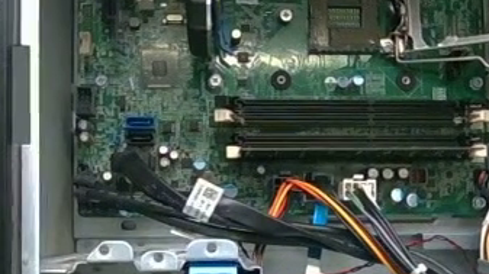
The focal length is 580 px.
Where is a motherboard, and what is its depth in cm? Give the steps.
Pixel: (253, 25)
Opposite edges: (76, 38), (485, 38)
Apparent size = 485 - 76 = 409 px
Real size ≈ 23.4 cm
Depth = focal length × real size / apparent size = 580 × 23.4 / 409 = 33.2 cm
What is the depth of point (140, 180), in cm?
27.9
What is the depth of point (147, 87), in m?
0.334
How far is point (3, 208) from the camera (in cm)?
17.6
